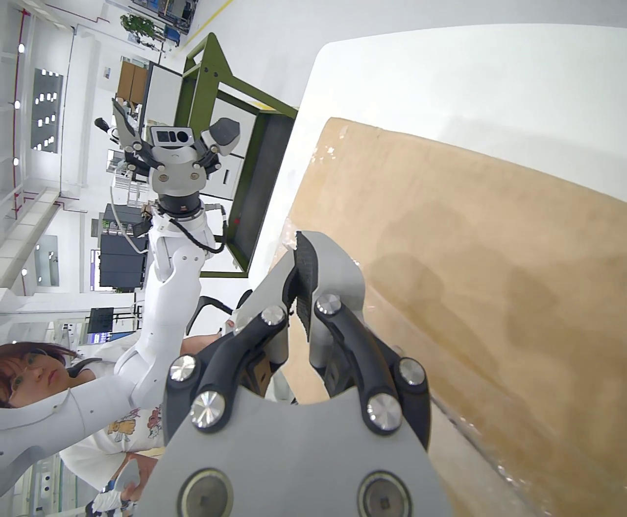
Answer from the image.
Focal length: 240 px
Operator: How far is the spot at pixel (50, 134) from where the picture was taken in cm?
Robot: 437 centimeters
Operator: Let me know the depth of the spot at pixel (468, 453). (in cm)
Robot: 10 centimeters
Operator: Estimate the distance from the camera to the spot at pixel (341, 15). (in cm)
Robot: 130 centimeters
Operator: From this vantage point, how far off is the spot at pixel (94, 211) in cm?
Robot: 514 centimeters
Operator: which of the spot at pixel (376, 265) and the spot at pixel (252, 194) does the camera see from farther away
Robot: the spot at pixel (252, 194)
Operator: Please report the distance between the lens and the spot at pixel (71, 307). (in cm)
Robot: 460 centimeters
